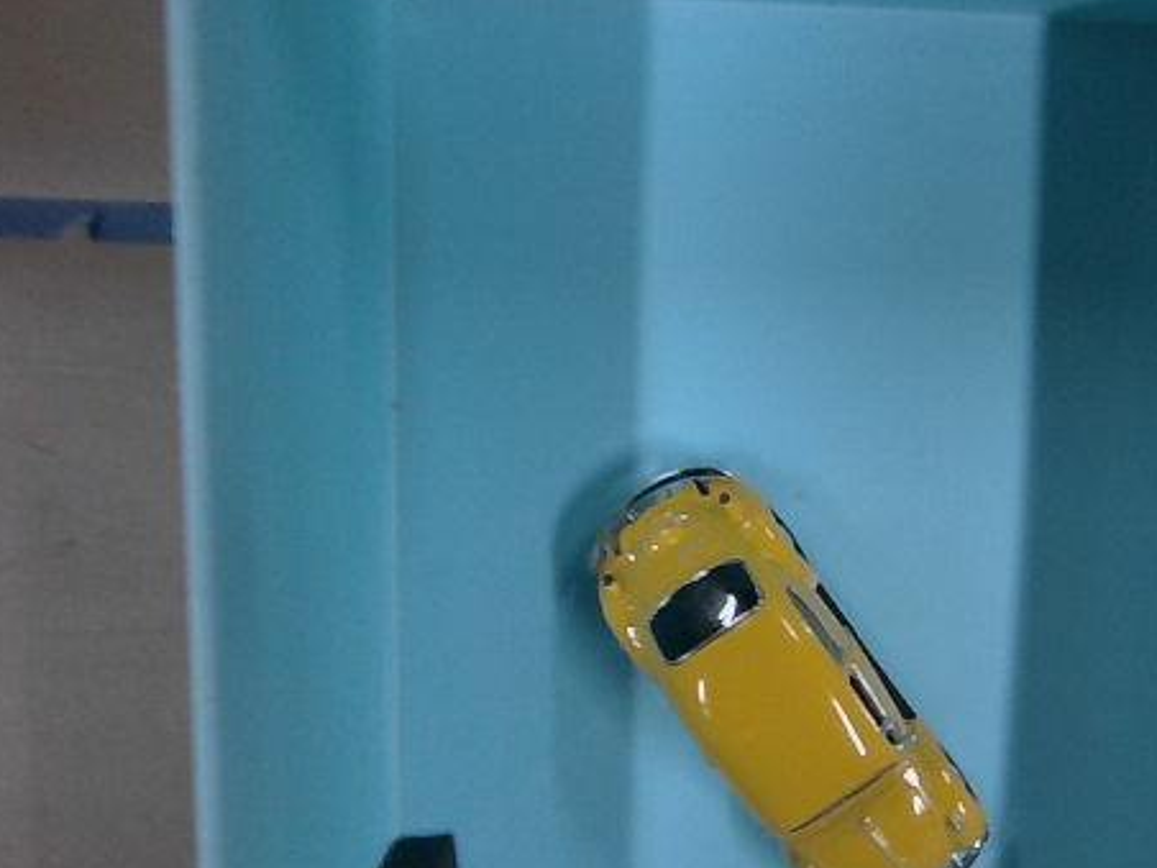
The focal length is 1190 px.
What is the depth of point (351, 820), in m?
0.28
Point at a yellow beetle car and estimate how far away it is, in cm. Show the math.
Pixel: (715, 605)
Endpoints: (706, 752), (861, 642)
Size in pixels = sqrt((861 - 706)^2 + (752 - 642)^2) = 190 px
Actual size: about 4.4 cm
Distance from the camera = focal length * actual size / size in pixels = 1190 * 4.4 / 190 = 27.6 cm
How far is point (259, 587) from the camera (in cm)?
21.9
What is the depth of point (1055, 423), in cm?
30.1
